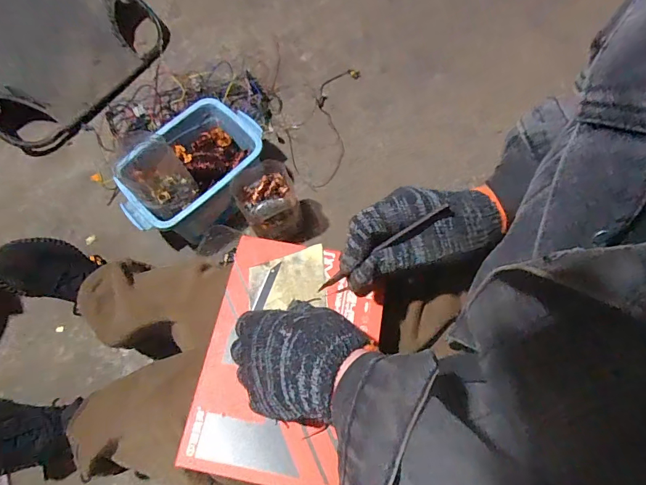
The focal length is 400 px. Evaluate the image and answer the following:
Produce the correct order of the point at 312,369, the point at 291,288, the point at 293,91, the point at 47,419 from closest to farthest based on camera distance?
the point at 312,369 → the point at 291,288 → the point at 47,419 → the point at 293,91

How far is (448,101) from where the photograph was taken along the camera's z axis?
977mm

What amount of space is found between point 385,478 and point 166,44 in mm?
1167

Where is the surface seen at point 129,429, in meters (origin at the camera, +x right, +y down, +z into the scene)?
(-0.221, 0.213, 0.459)

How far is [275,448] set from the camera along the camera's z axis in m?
0.33

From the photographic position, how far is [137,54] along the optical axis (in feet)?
3.38

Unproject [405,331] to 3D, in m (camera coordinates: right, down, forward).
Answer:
(0.088, 0.095, 0.431)

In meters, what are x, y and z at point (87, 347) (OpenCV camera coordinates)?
(-0.476, 0.213, 0.814)

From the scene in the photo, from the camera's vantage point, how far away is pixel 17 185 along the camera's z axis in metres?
0.91

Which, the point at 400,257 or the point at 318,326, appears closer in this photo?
the point at 318,326

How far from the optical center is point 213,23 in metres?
1.16

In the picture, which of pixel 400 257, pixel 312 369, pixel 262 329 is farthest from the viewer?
pixel 400 257

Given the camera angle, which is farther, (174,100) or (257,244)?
(174,100)

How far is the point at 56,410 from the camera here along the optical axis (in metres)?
0.64

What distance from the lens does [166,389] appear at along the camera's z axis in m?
0.42

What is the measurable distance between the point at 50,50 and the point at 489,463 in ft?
3.79

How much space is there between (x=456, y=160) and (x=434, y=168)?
0.170ft

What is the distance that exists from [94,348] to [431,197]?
2.527ft

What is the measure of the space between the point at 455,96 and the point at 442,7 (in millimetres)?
331

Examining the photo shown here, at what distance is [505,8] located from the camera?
1.14 m

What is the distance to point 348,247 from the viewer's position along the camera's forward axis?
1.120ft

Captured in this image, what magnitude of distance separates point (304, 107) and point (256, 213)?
365 mm

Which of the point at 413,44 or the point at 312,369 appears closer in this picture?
the point at 312,369
